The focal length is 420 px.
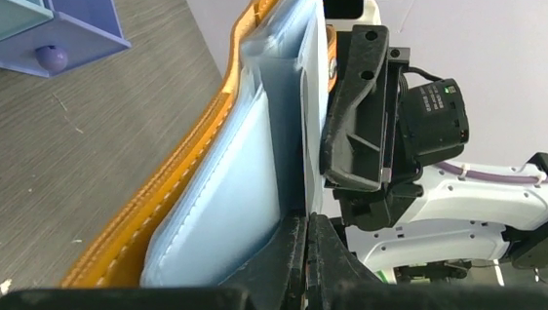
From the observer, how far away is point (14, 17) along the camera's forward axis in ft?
0.827

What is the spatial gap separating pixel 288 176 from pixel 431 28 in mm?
641

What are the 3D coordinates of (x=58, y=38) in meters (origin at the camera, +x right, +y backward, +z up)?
(-0.142, -0.295, 0.077)

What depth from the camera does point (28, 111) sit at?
0.325 m

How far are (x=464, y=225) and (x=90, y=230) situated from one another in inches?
15.59

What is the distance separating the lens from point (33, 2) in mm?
263

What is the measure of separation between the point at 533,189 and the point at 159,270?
450 millimetres

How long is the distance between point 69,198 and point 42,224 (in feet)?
0.113

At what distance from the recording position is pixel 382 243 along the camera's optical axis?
1.616ft

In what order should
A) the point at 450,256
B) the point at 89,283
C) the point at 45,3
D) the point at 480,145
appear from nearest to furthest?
the point at 89,283, the point at 45,3, the point at 450,256, the point at 480,145

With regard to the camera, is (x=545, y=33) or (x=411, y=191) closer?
(x=411, y=191)

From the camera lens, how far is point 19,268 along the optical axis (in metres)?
0.277

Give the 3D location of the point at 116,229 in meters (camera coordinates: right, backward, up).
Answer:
(-0.031, -0.086, -0.015)

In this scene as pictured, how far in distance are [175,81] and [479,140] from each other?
1.826ft

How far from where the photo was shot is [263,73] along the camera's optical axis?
0.122 metres

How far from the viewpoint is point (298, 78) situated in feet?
0.418

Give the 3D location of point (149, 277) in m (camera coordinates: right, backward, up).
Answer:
(-0.023, -0.079, -0.023)

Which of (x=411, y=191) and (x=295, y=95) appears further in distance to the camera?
(x=411, y=191)

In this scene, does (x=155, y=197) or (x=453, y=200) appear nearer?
(x=155, y=197)

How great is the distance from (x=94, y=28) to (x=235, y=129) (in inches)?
9.08

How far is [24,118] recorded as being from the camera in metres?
0.319

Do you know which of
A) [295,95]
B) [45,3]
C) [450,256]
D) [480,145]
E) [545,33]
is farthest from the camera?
[480,145]

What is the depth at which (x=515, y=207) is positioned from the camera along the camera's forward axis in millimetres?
419
